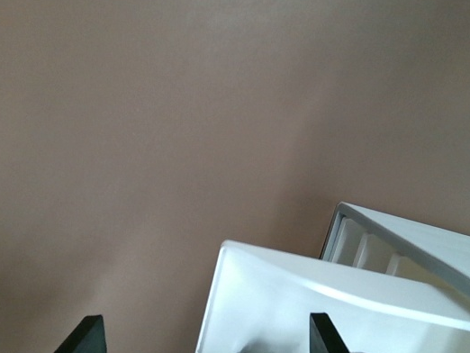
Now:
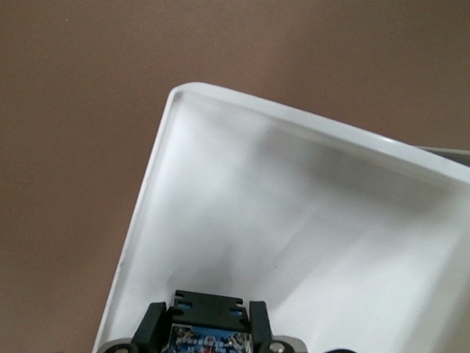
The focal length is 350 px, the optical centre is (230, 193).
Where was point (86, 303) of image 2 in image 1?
[165, 340]
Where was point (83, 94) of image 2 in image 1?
[152, 184]
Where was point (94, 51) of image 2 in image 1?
[158, 152]
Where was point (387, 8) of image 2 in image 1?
[391, 87]
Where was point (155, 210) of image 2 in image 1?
[219, 308]
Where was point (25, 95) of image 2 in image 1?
[111, 190]
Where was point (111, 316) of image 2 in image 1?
out of view
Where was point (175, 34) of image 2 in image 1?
[217, 132]
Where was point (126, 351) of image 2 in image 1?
on the gripper
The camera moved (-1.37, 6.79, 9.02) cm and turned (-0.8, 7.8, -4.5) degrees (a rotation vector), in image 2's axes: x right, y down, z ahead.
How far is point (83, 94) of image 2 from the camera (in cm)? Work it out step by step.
Same point in image 1: (152, 184)
Lens distortion: small
Without the rotation = (152, 184) rotated by (0.8, -7.8, 4.5) degrees = (101, 170)
Disparity in y = 170 - 94 = 76 px
Pixels from centre = 170 - 193 = -23 px
Depth = (focal length × move down - pixels from centre × move ahead) / disparity = (350 × 6.79 - (-23) × 9.02) / 76 = (2376.5 - (-207.46)) / 76 = 2583.96 / 76 = 34.0 cm
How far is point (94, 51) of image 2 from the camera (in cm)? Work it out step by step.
Same point in image 1: (158, 152)
Lens distortion: small
Without the rotation = (158, 152) rotated by (0.8, -7.8, 4.5) degrees = (110, 138)
Disparity in y = 138 - 51 = 87 px
Pixels from centre = 138 - 193 = -55 px
Depth = (focal length × move down - pixels from centre × move ahead) / disparity = (350 × 6.79 - (-55) × 9.02) / 87 = (2376.5 - (-496.1)) / 87 = 2872.6 / 87 = 33.0 cm
